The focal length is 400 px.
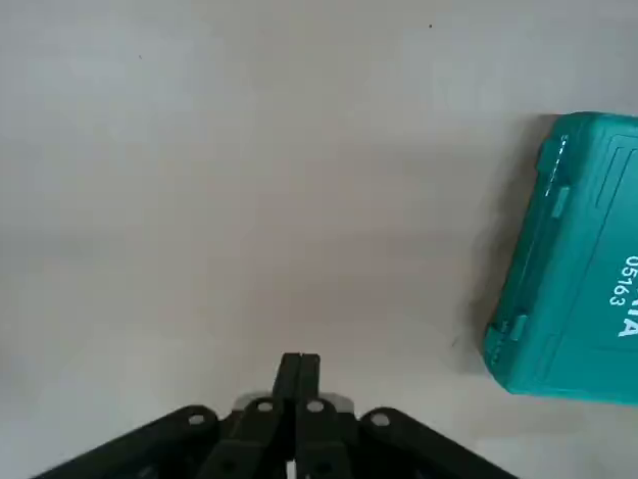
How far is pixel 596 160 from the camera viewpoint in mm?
411

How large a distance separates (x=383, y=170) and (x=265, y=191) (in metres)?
0.137

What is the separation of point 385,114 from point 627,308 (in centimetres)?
36.9

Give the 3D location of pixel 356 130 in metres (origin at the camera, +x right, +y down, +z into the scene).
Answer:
(0.042, -0.121, 0.443)

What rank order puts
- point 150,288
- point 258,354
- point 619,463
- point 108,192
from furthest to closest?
point 619,463 > point 258,354 > point 150,288 > point 108,192

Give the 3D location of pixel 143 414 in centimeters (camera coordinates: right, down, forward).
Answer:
(-24.0, 23.9, 53.5)

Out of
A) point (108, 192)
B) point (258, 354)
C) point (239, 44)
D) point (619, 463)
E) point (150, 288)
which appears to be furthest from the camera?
point (619, 463)

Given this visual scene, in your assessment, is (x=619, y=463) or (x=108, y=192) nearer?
(x=108, y=192)

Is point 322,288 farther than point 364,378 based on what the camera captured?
No

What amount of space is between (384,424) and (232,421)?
0.137ft

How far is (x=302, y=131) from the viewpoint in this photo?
0.439 meters

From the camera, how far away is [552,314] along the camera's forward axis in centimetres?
46.0

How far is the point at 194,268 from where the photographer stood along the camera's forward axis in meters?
0.477

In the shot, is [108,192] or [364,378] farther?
[364,378]

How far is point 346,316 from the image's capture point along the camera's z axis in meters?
0.514

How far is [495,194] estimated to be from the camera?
1.581ft

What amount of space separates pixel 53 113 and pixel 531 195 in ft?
1.790

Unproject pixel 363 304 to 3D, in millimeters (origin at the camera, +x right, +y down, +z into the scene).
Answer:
(58, 85, 511)

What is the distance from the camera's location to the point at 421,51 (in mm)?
423

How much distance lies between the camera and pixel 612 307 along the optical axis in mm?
461

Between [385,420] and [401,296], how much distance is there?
1.385 feet

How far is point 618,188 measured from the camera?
0.418m

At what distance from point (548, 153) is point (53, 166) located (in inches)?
21.64
